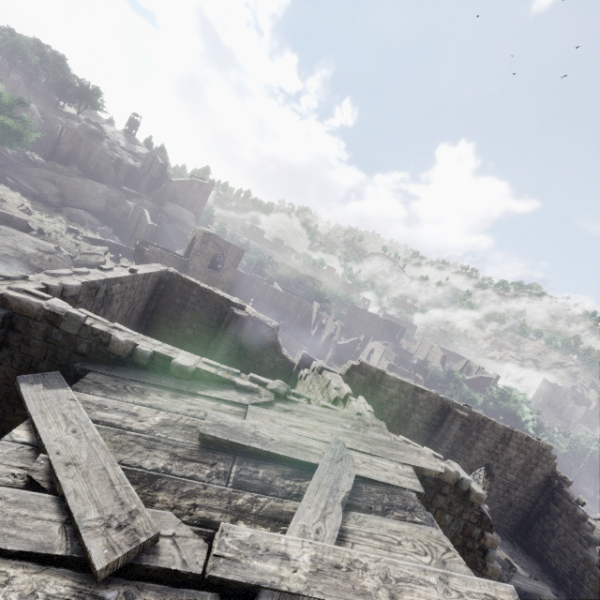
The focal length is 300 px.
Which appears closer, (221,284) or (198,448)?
(198,448)

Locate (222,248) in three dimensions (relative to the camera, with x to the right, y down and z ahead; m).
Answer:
(-10.19, -6.73, 39.53)

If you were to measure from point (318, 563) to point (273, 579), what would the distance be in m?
0.64

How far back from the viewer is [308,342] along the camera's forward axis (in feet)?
193

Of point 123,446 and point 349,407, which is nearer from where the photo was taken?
point 123,446

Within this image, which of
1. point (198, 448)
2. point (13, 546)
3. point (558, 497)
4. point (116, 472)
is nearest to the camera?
point (13, 546)

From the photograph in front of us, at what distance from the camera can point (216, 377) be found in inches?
284

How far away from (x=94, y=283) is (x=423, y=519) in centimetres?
1071

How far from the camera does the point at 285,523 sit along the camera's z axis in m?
4.48

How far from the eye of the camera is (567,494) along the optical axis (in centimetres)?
1958

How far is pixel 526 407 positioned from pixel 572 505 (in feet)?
159

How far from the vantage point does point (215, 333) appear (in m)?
16.7

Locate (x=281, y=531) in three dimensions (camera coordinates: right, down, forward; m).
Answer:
(-0.27, 3.36, 4.36)

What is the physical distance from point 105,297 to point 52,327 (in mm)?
4405

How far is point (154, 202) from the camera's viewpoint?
68.2 m

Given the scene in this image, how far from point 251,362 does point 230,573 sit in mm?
13761

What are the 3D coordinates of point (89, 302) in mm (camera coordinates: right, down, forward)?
(-6868, 76, 9789)

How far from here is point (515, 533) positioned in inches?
822

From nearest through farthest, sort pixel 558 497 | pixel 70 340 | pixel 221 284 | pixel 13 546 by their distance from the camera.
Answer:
pixel 13 546 < pixel 70 340 < pixel 558 497 < pixel 221 284

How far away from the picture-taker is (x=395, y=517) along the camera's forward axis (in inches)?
201

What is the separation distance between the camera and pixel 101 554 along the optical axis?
3260mm

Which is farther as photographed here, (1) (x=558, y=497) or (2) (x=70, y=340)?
(1) (x=558, y=497)

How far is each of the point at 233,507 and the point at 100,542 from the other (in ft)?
5.68
